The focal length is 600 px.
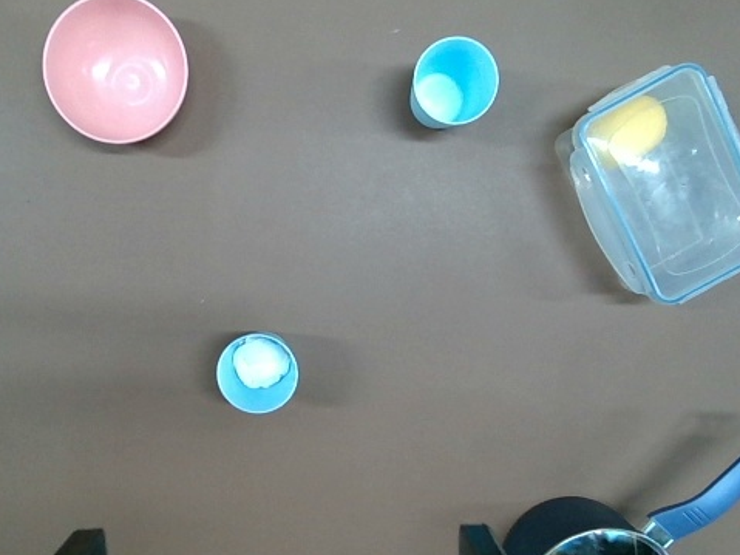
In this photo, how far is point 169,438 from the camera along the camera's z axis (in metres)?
0.634

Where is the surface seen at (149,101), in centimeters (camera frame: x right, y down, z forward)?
(-22.2, -17.7, 59.6)

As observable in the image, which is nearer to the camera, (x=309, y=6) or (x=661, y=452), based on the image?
(x=309, y=6)

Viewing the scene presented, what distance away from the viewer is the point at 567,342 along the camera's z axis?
667 mm

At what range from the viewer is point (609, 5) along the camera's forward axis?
2.105 ft

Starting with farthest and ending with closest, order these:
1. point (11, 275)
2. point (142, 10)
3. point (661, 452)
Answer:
point (661, 452)
point (11, 275)
point (142, 10)

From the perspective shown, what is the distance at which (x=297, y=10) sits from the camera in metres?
0.612

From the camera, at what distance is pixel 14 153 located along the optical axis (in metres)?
0.595

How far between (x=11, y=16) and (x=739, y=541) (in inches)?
38.55

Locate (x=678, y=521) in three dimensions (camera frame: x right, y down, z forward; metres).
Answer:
(0.314, 0.249, 0.614)

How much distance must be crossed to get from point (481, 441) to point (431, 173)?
0.978ft

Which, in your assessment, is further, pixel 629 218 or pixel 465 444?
pixel 465 444

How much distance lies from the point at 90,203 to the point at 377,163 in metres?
0.302

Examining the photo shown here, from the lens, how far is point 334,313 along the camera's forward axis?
641 mm

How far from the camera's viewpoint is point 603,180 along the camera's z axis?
0.577 meters

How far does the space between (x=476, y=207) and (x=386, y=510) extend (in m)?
0.350

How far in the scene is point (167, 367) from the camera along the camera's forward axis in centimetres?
62.8

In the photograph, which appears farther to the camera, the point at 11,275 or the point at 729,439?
the point at 729,439

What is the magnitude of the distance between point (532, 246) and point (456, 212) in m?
0.090

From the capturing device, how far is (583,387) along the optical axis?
67.3 centimetres

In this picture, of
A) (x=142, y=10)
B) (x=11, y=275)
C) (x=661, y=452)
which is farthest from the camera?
(x=661, y=452)

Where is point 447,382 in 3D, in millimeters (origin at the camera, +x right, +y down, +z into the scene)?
(84, 116, 658)

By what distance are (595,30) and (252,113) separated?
361 mm
